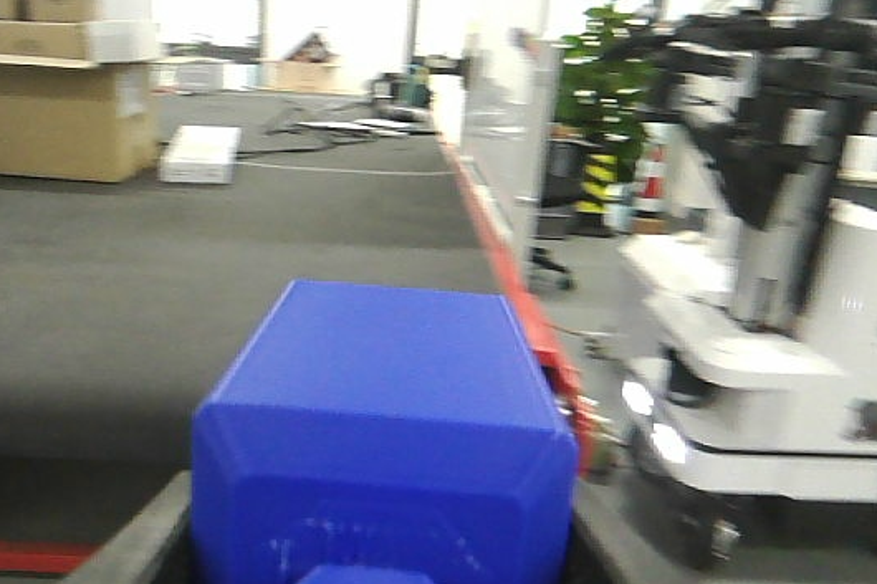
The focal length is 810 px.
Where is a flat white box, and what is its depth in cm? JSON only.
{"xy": [201, 154], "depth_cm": 186.3}
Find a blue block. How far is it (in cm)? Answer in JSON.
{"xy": [381, 406], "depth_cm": 9.7}
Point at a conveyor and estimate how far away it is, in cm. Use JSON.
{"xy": [101, 323], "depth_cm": 97.7}
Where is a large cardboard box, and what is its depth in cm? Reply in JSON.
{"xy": [19, 114], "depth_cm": 167.4}
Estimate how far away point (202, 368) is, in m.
0.872
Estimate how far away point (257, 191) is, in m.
1.761
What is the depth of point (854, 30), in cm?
140.9
